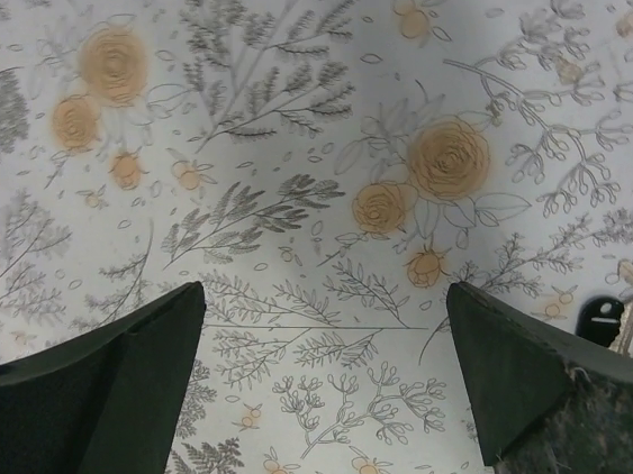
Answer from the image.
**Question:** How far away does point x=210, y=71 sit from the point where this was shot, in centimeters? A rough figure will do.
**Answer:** Approximately 23 cm

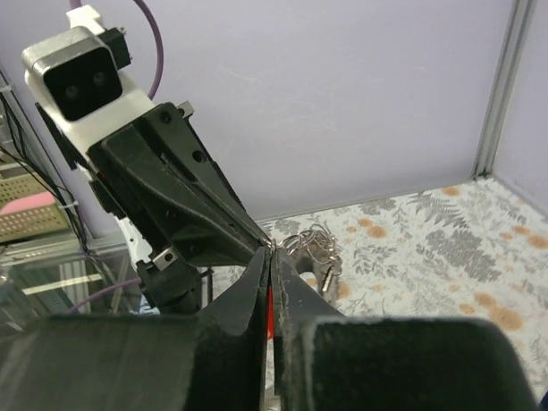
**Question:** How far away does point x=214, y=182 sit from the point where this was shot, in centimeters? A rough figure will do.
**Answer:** Approximately 21 cm

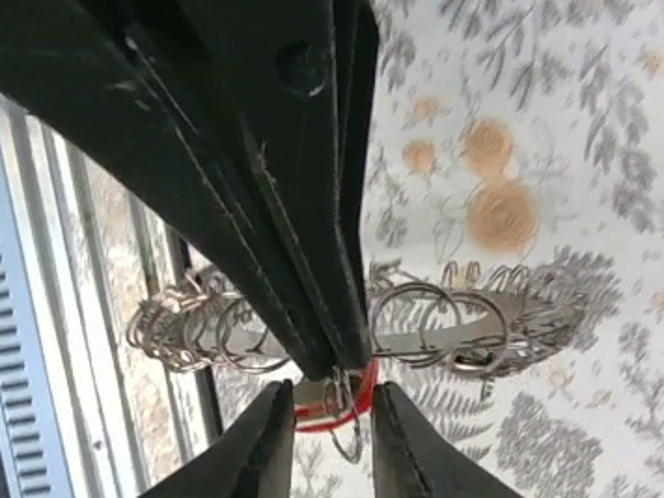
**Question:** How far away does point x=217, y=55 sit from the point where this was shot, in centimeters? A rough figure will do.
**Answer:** Approximately 10 cm

